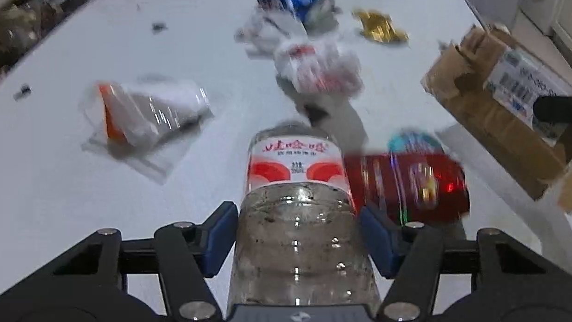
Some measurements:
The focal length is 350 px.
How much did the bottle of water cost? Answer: I can't tell the price of the bottle from the photo.
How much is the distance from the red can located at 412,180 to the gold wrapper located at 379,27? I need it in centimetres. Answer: 26.9 centimeters
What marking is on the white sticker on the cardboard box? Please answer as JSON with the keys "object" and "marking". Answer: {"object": "white sticker on cardboard box", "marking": "barcode with printed text"}
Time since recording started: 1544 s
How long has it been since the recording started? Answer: 1544 s
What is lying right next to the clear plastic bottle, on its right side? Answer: A red can is lying on its side next to the bottle.
